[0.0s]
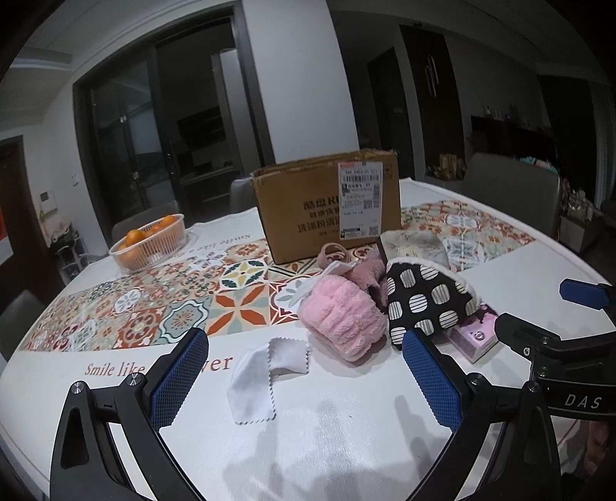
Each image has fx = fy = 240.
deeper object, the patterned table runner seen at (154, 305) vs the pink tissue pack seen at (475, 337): patterned table runner
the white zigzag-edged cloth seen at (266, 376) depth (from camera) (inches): 7.9
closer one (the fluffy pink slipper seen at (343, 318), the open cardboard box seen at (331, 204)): fluffy pink slipper
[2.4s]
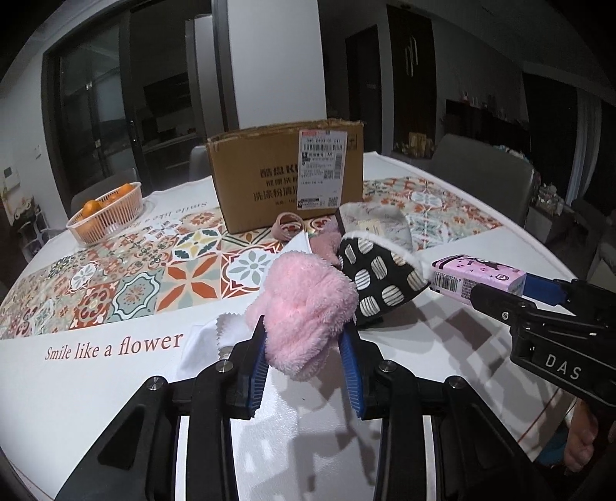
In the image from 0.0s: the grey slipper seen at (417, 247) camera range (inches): 10.7
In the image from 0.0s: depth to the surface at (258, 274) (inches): 15.4
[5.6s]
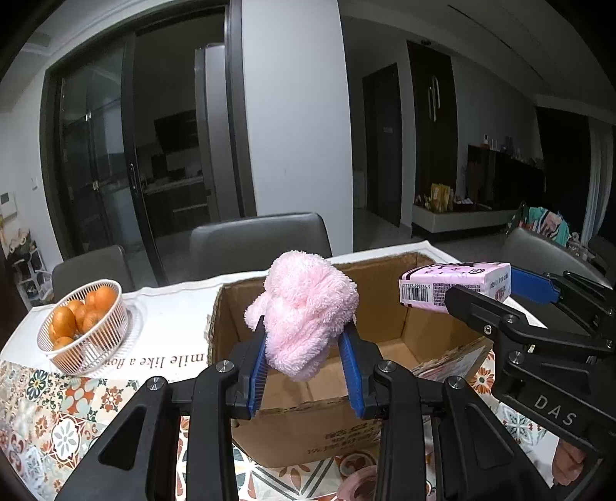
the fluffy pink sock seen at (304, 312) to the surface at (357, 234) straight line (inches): 104.9
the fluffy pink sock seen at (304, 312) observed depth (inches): 3.6
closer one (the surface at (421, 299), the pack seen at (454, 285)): pack seen at (454, 285)
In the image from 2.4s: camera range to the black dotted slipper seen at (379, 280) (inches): 7.3
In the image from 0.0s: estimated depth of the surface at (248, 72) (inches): 45.6
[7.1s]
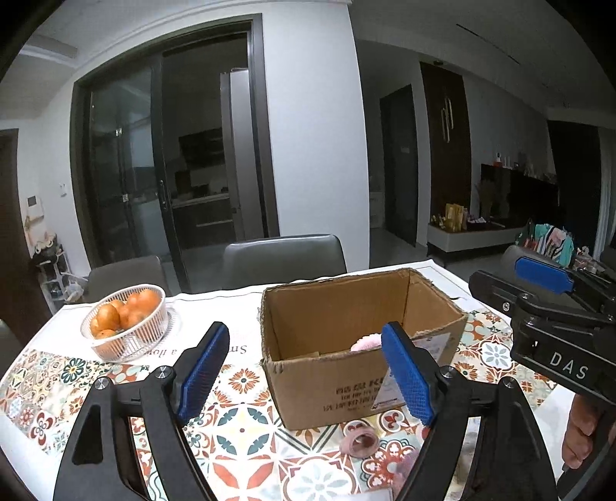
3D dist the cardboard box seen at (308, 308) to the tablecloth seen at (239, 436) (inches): 8.6
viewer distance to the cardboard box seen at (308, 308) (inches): 13.8
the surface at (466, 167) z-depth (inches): 85.9
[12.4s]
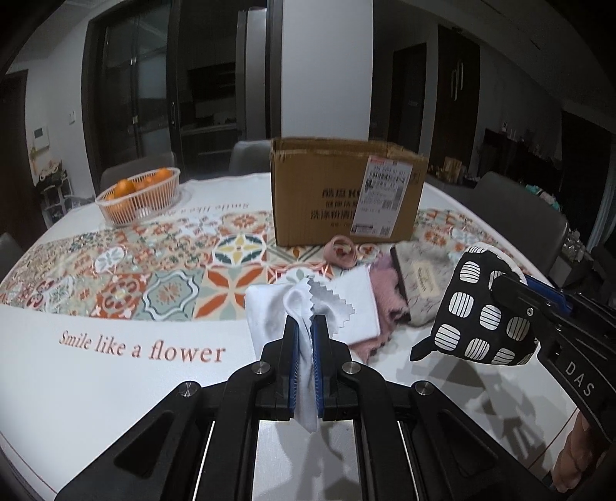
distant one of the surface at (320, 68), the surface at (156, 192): surface at (320, 68)
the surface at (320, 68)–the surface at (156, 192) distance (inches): 51.4
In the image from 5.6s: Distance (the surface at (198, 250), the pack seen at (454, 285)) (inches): 22.9
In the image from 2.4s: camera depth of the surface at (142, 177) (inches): 53.0
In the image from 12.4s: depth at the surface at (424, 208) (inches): 21.1
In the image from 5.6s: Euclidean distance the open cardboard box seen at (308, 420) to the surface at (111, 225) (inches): 69.5
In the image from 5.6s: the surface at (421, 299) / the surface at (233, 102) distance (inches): 52.3
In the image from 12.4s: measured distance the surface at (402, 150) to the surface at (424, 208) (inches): 8.6
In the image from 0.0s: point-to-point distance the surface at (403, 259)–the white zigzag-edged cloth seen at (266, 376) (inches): 6.7
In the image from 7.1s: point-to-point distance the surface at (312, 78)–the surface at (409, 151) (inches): 76.7
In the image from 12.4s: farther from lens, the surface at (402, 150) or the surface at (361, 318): surface at (402, 150)
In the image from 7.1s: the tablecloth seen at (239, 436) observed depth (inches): 10.0
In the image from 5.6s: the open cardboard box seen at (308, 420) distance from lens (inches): 4.5
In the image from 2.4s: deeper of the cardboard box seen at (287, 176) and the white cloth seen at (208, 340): cardboard box
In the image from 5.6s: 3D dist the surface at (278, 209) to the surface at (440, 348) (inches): 47.9
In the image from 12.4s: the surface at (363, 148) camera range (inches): 16.4
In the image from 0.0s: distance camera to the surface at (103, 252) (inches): 59.4
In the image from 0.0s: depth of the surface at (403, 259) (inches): 8.3
